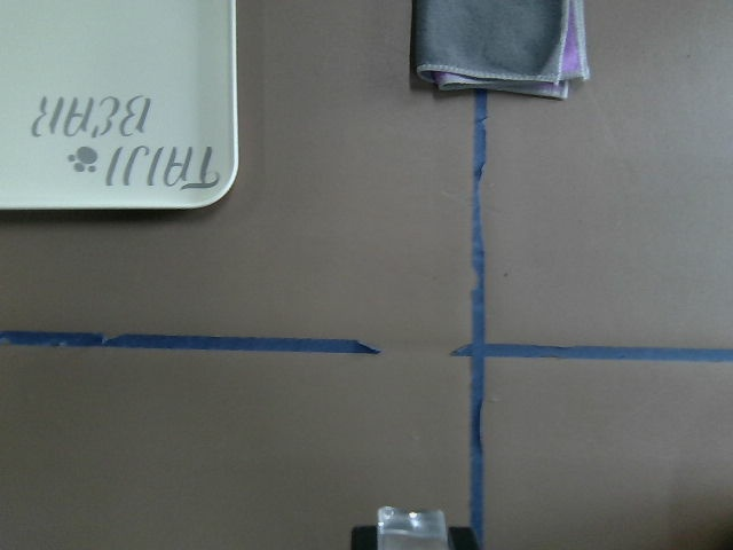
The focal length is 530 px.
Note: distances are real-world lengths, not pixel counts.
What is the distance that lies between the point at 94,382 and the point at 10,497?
0.09 meters

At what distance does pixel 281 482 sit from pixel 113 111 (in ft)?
0.96

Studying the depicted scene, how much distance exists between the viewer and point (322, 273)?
0.39 meters

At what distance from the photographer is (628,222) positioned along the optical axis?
414 millimetres

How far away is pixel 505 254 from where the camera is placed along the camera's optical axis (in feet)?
1.32

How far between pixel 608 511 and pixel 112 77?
0.49 metres

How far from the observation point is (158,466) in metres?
0.37

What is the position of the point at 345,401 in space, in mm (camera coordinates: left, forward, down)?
(16, 383, 93)

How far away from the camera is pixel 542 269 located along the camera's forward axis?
1.327 feet

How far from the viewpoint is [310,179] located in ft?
1.29

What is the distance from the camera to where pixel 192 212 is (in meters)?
0.38

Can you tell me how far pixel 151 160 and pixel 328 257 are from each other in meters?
0.14

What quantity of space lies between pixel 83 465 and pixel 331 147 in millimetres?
285

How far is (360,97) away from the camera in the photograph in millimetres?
402

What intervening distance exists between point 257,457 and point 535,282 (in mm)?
242

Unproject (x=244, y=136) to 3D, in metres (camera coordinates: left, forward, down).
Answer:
(0.091, 0.392, -0.101)

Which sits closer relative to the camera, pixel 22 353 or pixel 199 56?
pixel 22 353

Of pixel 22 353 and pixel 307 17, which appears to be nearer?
pixel 22 353

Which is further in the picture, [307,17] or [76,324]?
[307,17]

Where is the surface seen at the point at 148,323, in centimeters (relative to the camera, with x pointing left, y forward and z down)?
(15.6, 37.5, 3.6)

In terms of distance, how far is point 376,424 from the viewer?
38.4cm
